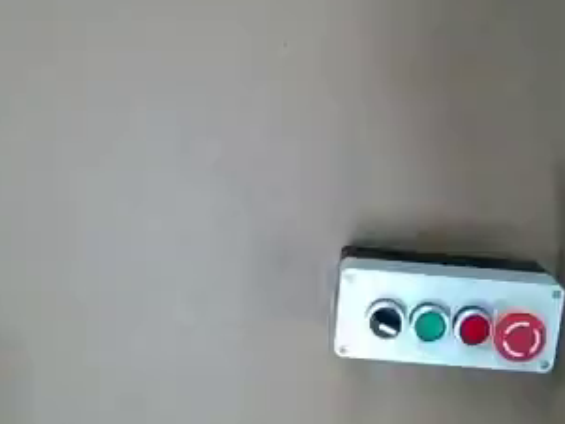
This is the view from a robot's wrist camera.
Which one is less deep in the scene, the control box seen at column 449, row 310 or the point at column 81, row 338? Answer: The control box seen at column 449, row 310.
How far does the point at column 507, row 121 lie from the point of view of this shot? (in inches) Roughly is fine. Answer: 23 inches.
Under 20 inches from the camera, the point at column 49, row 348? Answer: No.
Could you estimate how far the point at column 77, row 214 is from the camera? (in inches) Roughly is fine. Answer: 24 inches.
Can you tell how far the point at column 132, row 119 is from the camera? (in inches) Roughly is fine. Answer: 23 inches.
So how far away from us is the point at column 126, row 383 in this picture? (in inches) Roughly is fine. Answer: 25 inches.
